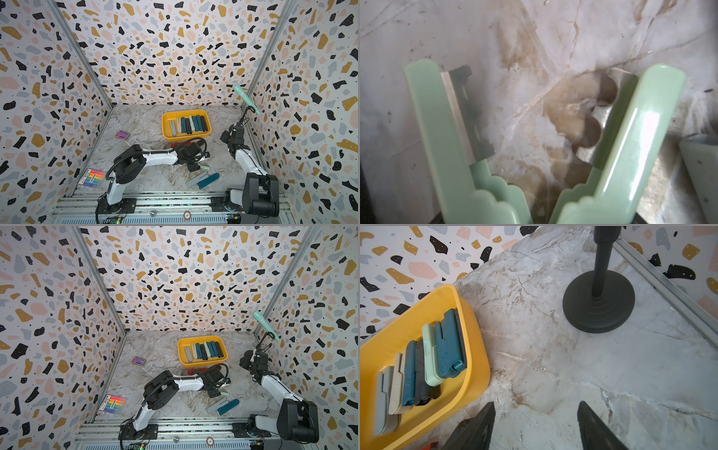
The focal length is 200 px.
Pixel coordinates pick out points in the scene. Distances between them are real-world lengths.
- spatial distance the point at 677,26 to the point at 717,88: 3.3 cm
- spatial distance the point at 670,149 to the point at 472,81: 10.4 cm
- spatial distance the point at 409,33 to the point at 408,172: 7.4 cm
